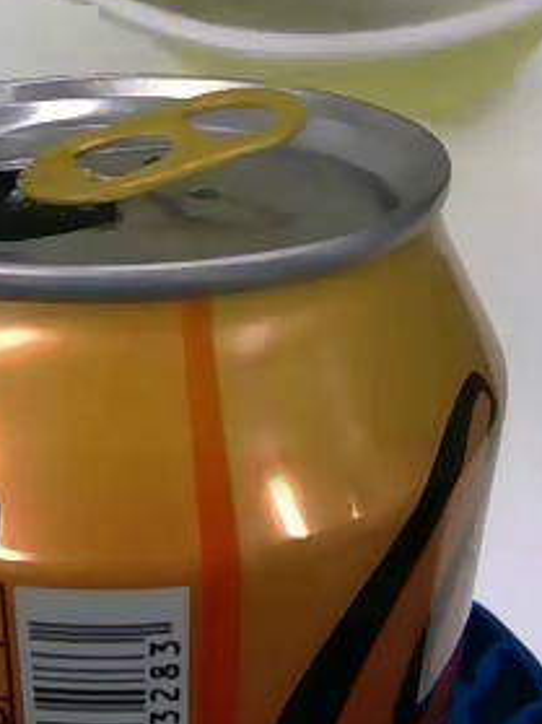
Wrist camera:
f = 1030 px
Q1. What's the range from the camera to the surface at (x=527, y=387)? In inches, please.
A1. ~16.7 inches

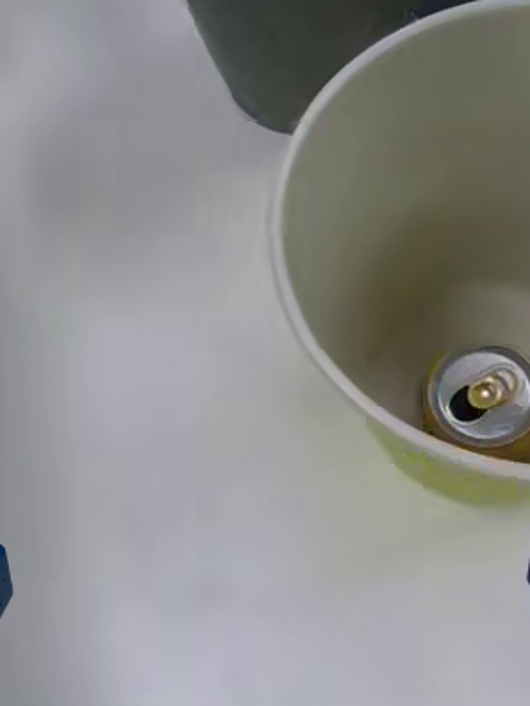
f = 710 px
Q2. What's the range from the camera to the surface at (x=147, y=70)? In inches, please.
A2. ~25.2 inches

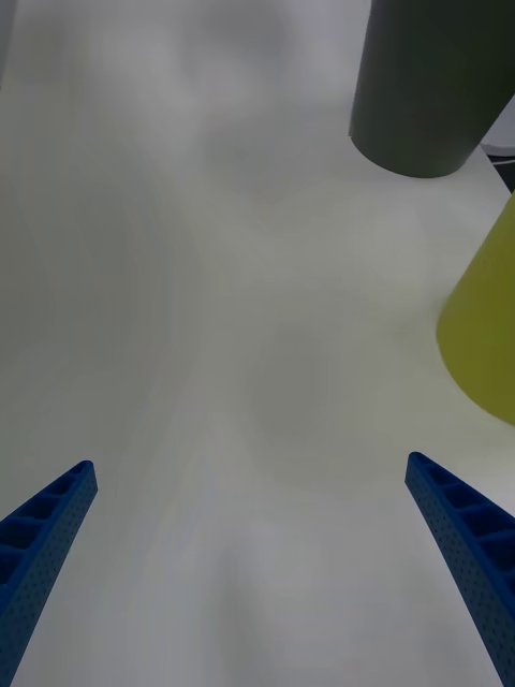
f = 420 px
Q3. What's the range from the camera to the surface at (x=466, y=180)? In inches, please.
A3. ~20.3 inches

